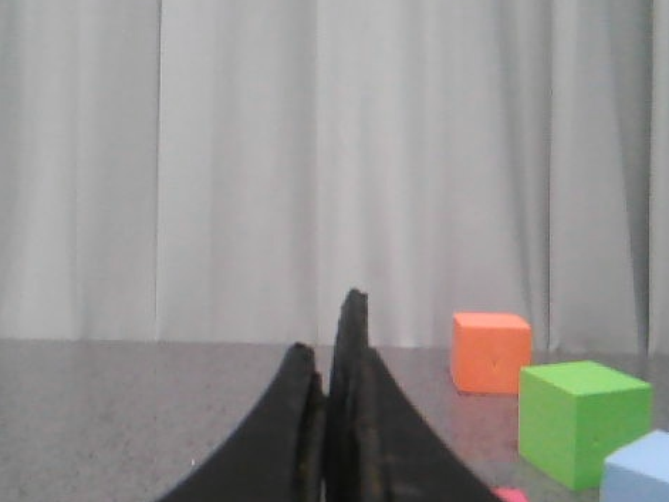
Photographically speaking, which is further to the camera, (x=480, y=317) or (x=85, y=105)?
(x=85, y=105)

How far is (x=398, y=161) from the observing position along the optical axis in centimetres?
78.0

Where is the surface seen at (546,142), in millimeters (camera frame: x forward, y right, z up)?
(772, 235, 120)

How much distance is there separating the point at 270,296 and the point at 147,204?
6.79 inches

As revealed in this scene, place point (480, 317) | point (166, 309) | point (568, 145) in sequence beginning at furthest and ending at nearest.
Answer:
1. point (166, 309)
2. point (568, 145)
3. point (480, 317)

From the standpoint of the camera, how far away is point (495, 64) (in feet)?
2.484

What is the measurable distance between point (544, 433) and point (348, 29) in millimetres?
498

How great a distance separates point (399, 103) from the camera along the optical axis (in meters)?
0.776

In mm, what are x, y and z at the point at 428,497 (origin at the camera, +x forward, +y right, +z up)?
(70, 9, -24)

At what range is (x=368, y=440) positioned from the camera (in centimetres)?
8.3

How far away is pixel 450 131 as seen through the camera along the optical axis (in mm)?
764

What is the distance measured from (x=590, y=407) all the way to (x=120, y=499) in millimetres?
291

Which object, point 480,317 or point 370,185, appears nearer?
point 480,317

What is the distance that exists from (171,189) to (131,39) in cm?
16.9

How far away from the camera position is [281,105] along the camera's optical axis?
0.768 m

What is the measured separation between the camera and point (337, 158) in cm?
78.3

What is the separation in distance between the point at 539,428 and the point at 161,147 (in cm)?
50.5

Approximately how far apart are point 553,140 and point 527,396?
36.0 cm

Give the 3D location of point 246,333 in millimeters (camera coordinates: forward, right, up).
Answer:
(792, -100, -93)

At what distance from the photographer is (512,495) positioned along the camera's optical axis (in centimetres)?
30.0

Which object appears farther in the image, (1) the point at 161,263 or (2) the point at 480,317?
(1) the point at 161,263

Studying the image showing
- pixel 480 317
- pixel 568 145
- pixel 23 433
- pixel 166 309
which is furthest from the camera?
pixel 166 309

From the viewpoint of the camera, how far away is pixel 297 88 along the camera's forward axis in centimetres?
77.1
